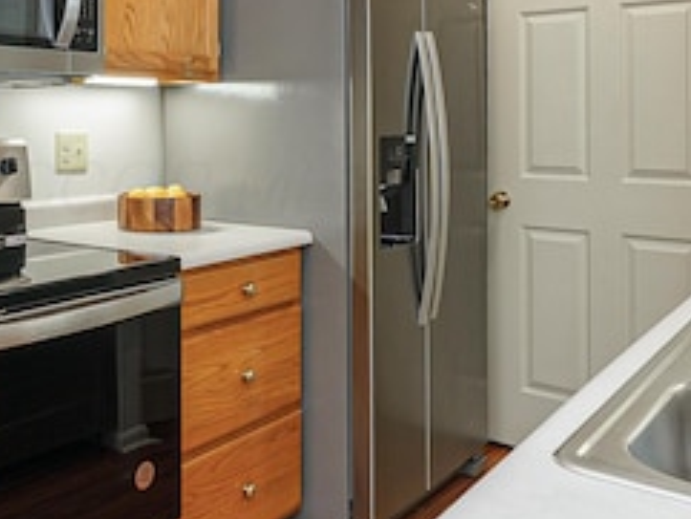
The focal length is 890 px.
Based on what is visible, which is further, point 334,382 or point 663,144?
point 663,144

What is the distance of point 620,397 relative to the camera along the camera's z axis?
112cm

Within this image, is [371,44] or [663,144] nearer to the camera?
[371,44]

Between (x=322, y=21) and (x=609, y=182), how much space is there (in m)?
1.25

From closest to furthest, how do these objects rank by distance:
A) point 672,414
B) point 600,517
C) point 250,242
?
point 600,517
point 672,414
point 250,242

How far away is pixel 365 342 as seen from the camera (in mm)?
2560

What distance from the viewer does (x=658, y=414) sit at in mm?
1079

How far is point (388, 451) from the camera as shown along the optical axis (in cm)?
267

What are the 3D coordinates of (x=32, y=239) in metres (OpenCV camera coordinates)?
(-0.86, -0.05, 2.33)

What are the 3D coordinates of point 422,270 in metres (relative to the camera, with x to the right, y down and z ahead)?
(0.21, 0.03, 2.75)

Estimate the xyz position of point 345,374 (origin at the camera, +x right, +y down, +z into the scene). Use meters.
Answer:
(-0.02, 0.32, 2.59)

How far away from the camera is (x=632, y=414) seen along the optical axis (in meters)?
1.06

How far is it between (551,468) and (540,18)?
2639 millimetres

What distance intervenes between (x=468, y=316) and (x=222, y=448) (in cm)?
109

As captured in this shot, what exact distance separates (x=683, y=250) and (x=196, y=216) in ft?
5.29

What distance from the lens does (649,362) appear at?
1.27 metres

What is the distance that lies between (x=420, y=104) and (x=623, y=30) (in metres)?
0.89

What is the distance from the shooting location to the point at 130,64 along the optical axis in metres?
2.31

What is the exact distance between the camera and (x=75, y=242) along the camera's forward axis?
2.28 meters

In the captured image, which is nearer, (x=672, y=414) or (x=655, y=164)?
(x=672, y=414)

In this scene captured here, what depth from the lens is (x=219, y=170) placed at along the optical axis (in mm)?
2707

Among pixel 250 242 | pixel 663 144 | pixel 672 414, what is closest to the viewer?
pixel 672 414

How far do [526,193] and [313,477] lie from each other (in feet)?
4.34
